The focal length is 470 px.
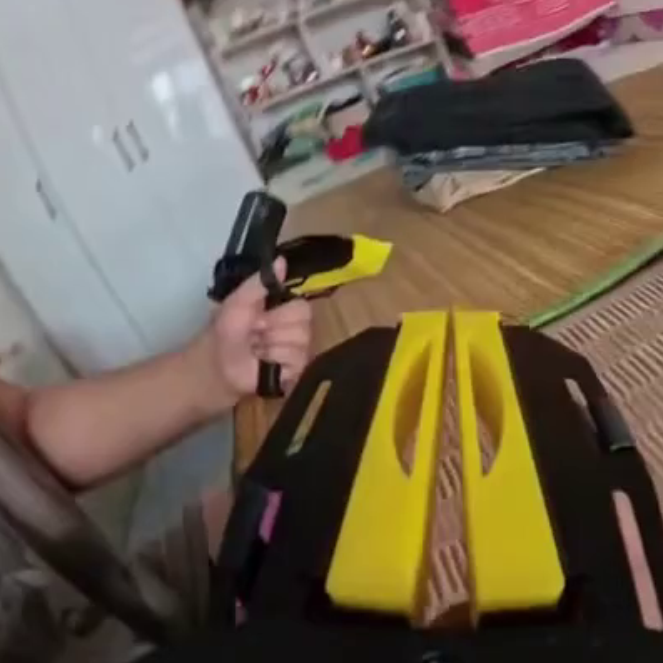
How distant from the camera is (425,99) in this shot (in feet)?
2.778

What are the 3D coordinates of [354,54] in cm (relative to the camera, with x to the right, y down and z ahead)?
(6.8, -163.0, 256.9)

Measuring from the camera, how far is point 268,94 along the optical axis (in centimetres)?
271.6

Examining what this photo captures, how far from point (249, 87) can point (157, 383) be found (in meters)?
2.657

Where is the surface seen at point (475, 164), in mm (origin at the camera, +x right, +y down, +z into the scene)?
(260, -316, 833)

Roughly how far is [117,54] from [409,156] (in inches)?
78.07

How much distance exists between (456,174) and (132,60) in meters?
2.019

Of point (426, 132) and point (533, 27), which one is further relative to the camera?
point (533, 27)

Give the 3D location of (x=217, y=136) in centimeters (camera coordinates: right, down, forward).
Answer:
(-59.3, -94.2, 225.9)

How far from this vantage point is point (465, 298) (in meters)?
0.559

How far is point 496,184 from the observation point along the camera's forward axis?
0.815 meters

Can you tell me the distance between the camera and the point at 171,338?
2.718 metres

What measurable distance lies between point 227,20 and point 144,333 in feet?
6.060

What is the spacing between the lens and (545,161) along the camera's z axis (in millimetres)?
774

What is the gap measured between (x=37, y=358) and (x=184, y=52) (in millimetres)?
1828

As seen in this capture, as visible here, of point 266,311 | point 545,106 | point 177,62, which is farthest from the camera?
point 177,62

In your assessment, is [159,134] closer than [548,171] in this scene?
No

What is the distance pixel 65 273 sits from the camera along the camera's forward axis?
8.311 ft

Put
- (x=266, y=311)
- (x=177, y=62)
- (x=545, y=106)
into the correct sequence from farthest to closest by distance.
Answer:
(x=177, y=62) > (x=545, y=106) > (x=266, y=311)

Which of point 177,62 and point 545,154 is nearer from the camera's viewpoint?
point 545,154

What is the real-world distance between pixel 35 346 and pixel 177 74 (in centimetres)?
168.8

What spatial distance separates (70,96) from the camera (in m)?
2.114

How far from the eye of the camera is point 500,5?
2124mm
